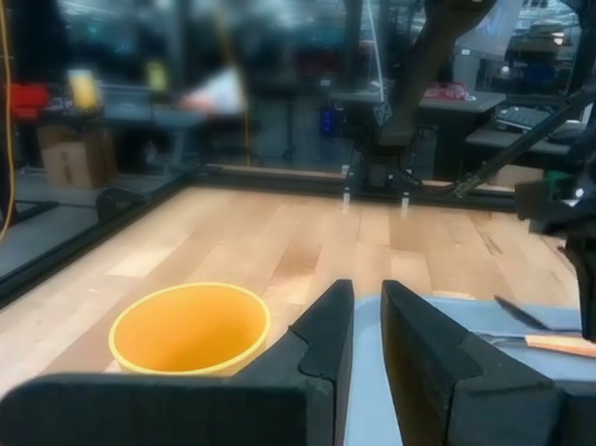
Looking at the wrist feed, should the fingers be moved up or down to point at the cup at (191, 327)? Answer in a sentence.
Shift down, then it points at the cup at (191, 327).

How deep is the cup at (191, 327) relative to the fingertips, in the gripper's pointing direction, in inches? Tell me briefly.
4.5 inches more.

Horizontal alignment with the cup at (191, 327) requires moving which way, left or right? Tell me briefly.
Left for the cup at (191, 327).

